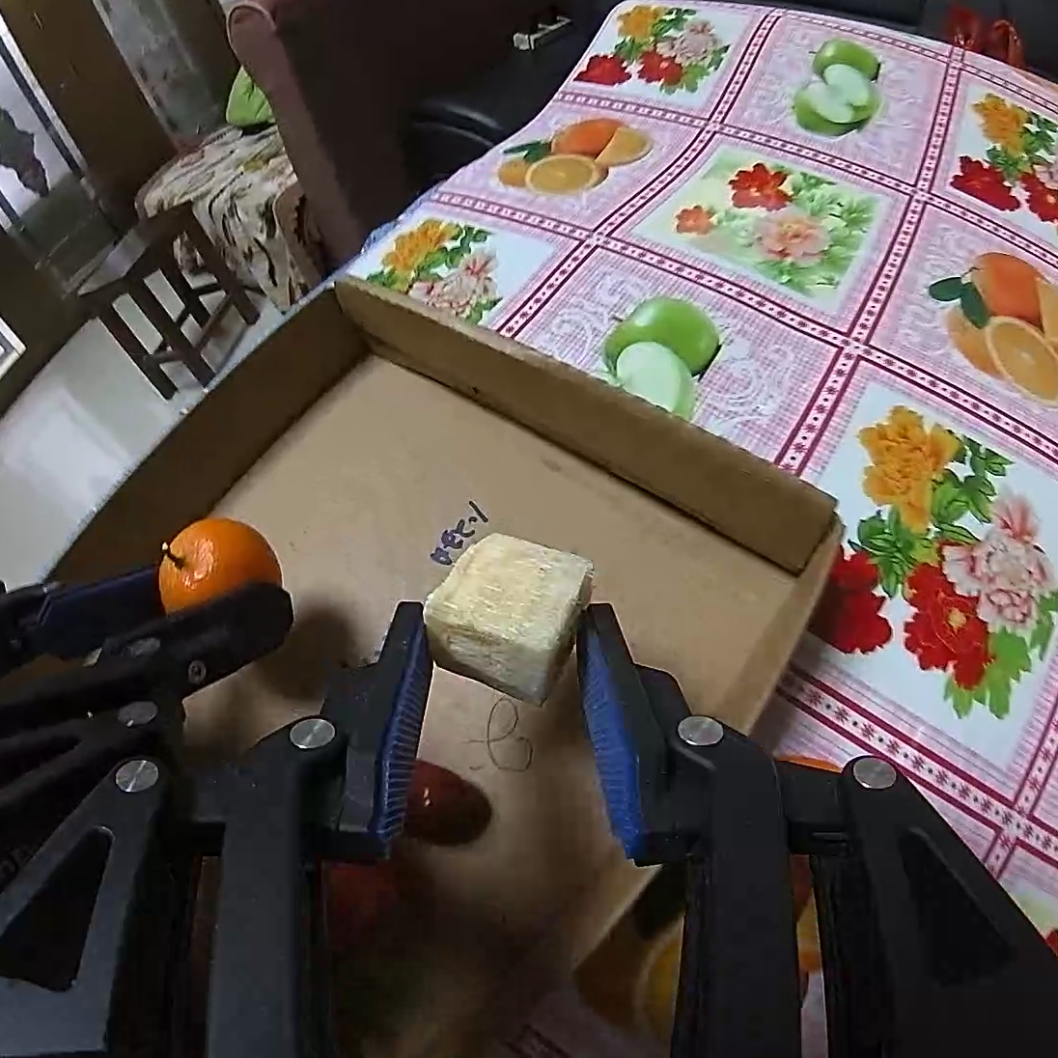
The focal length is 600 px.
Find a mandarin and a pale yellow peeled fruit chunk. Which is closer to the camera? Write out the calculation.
Mandarin: at (214, 562), depth ≈ 14.5 cm
Pale yellow peeled fruit chunk: at (511, 627), depth ≈ 10.6 cm
Comparison: 10.6 < 14.5
Closer to the camera: pale yellow peeled fruit chunk
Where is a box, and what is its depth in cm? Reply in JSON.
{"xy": [580, 402], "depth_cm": 17.2}
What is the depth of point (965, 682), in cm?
12.3
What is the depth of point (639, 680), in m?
0.093
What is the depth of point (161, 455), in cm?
20.4
